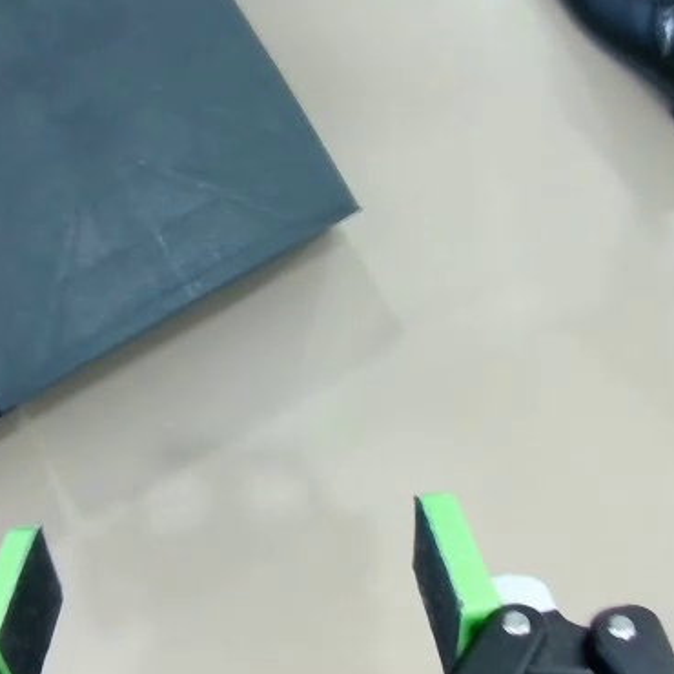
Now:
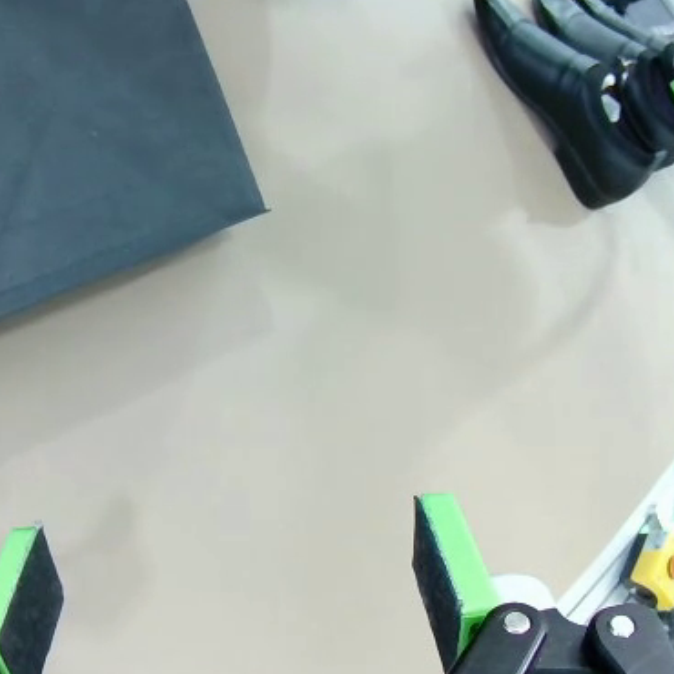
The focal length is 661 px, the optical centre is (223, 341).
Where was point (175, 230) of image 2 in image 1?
[253, 251]
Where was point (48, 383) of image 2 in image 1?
[150, 428]
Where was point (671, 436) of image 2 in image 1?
out of view
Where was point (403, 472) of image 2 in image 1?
[569, 491]
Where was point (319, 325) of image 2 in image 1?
[458, 327]
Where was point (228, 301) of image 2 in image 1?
[347, 313]
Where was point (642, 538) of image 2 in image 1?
out of view
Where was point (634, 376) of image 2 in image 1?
out of view
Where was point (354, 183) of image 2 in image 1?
[487, 150]
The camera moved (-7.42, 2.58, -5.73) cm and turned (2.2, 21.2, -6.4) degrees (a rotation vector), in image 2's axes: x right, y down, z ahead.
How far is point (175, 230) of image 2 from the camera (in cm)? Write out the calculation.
In image 1: (253, 251)
Lens distortion: small
Corrected for the turn = (253, 251) rotated by (-2.2, -21.2, 6.4) degrees = (11, 263)
Parallax in x = 11 - 175 = -164 px
Pixels from centre = 11 - 223 = -212 px
Depth = (focal length × move right - pixels from centre × move ahead) / parallax = (661 × (-7.42) - (-212) × (-5.73)) / (-164) = (-4904.62 - 1214.76) / (-164) = -6119.38 / (-164) = 37.3 cm
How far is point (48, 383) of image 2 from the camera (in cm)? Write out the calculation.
In image 1: (150, 428)
Lens distortion: small
Corrected for the turn = (150, 428) rotated by (-2.2, -21.2, 6.4) degrees = (-135, 442)
Parallax in x = -135 - 48 = -183 px
Pixels from centre = -135 - 223 = -358 px
Depth = (focal length × move right - pixels from centre × move ahead) / parallax = (661 × (-7.42) - (-358) × (-5.73)) / (-183) = (-4904.62 - 2051.34) / (-183) = -6955.96 / (-183) = 38.0 cm
